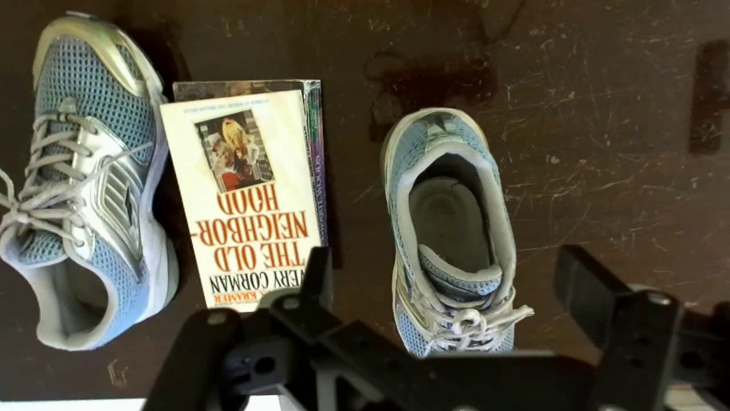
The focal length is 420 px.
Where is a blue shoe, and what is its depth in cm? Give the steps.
Position in the image: (454, 314)
Opposite edges: (396, 248), (508, 219)
Span in the image = sqrt((508 - 396)^2 + (248 - 219)^2) = 116 px
Physical span: about 7.5 cm
Distance = focal length * physical span / span in the image = 420 * 7.5 / 116 = 27.2 cm
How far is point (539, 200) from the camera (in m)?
0.352
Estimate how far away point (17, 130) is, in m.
0.392
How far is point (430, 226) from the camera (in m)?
0.324
